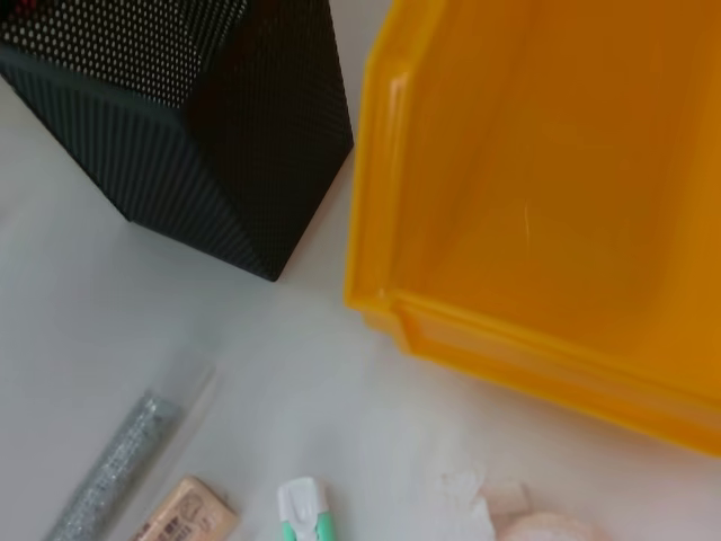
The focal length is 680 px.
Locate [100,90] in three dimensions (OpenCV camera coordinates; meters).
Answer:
(-0.067, -0.045, 0.173)

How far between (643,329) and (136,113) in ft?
0.59

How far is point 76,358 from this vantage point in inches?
10.10

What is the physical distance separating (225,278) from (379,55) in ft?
0.44

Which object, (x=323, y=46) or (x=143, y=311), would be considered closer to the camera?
(x=323, y=46)

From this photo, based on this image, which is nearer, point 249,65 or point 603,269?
point 249,65

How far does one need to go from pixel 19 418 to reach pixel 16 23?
13.9 centimetres

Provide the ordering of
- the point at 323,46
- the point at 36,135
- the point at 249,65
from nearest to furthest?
1. the point at 249,65
2. the point at 323,46
3. the point at 36,135

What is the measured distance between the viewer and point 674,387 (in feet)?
0.58

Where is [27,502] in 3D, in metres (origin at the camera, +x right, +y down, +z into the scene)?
(-0.117, 0.079, 0.236)

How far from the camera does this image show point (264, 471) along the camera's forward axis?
234mm

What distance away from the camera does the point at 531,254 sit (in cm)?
25.6

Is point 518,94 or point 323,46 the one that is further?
point 518,94

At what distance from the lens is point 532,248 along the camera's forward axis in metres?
0.26

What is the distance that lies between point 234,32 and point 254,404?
12.8 centimetres

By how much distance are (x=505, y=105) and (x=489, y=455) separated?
14.1 cm

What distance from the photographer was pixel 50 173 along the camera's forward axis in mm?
294

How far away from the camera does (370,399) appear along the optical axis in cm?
24.2

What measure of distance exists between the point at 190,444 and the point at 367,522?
67 mm

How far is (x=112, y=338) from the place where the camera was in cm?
25.9

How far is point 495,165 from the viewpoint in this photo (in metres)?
0.27

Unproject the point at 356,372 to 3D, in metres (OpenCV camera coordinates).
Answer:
(-0.004, 0.036, 0.246)

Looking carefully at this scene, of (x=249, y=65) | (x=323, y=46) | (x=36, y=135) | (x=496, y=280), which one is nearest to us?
(x=249, y=65)
